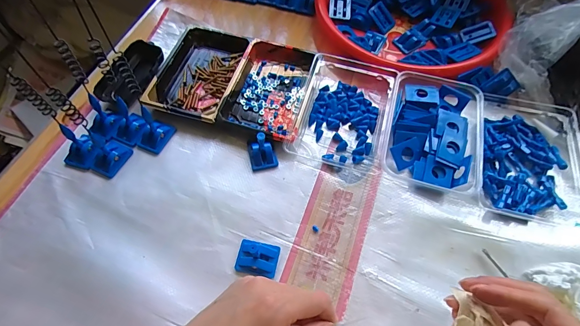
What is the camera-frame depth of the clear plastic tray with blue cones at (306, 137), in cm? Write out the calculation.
Edge pixels: (339, 58), (318, 167)
Real size across the line of sight: about 14.9 cm
Size in the image = sqrt((339 - 318)^2 + (167 - 58)^2) = 111 px
Focal length: about 330 px
Distance = focal length * real size / size in the image = 330 * 14.9 / 111 = 44.3 cm
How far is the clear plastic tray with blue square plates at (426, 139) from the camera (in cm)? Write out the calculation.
Edge pixels: (431, 76), (431, 187)
Real size across the line of sight: about 14.2 cm
Size in the image = 187 - 76 = 111 px
Distance = focal length * real size / size in the image = 330 * 14.2 / 111 = 42.2 cm
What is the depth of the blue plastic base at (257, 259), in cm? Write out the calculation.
Edge pixels: (237, 254), (277, 263)
Real size across the line of sight: about 4.4 cm
Size in the image = sqrt((277 - 237)^2 + (263 - 254)^2) = 41 px
Distance = focal length * real size / size in the image = 330 * 4.4 / 41 = 35.4 cm
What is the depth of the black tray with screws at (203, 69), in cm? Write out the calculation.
Edge pixels: (219, 31), (177, 115)
Real size across the line of sight: about 13.8 cm
Size in the image = sqrt((219 - 177)^2 + (115 - 31)^2) = 94 px
Distance = focal length * real size / size in the image = 330 * 13.8 / 94 = 48.4 cm
